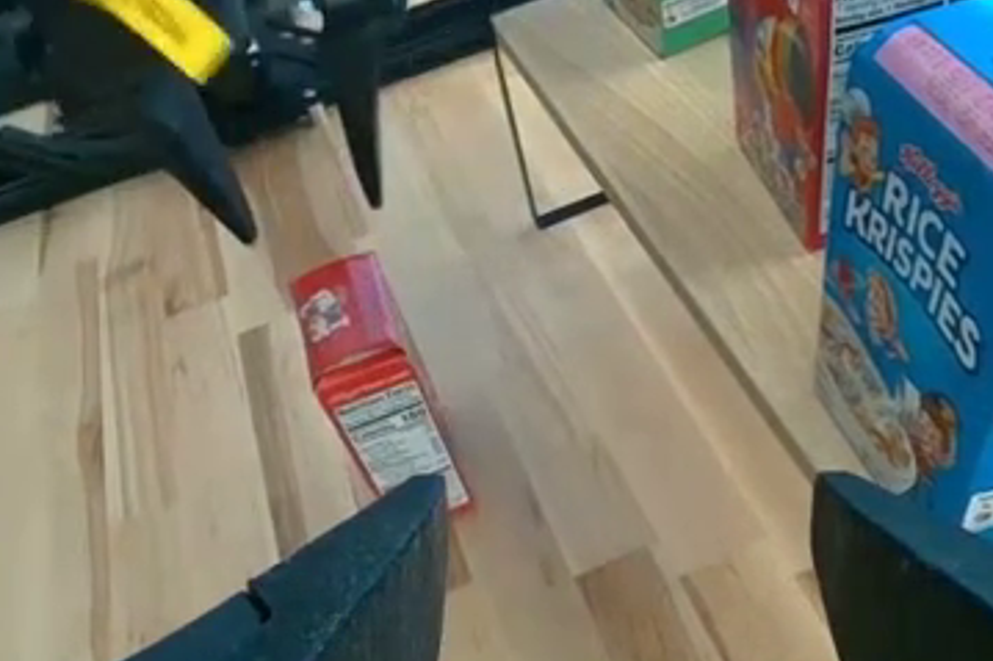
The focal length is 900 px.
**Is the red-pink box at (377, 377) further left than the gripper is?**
yep

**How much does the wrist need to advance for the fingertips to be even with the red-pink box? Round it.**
around 25 centimetres

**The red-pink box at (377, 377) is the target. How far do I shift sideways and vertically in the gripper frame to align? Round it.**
left 8 centimetres, down 8 centimetres

